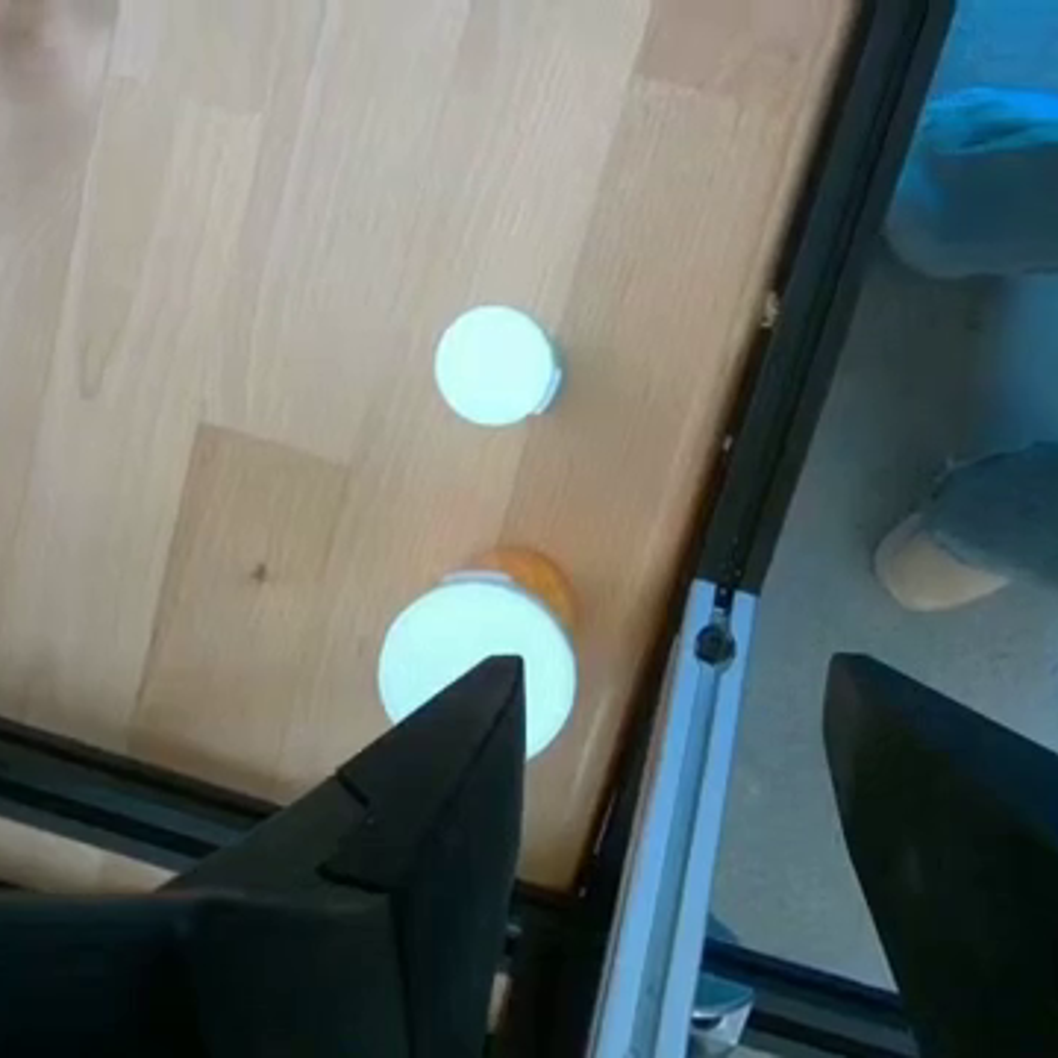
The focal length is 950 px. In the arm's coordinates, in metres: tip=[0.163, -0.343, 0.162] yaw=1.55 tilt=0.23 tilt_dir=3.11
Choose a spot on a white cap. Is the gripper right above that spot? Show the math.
White cap: pixel (498, 365)
Going straight down, the gripper lands at: (617, 535)
Offset right in the picture ≈ -0.028 m
Offset up in the picture ≈ 0.045 m
Picture right, in the arm's axes = (cos(yaw), sin(yaw)) = (cos(1.55), sin(1.55)) = (0.021, 1.000)
Picture up, in the arm's axes = (-sin(yaw), cos(yaw)) = (-1.000, 0.021)
Move = offset right * picture right + offset up * picture up = -0.028 * (0.021, 1.000) + 0.045 * (-1.000, 0.021) = (-0.046, -0.027) m
New position = tip + move = (0.163, -0.343) + (-0.046, -0.027) = (0.117, -0.370) m
Distance to move = sqrt((-0.046)^2 + (-0.027)^2) = 0.053 m
Lined up (within 0.02 m)? 0.053 >= 0.02, so no
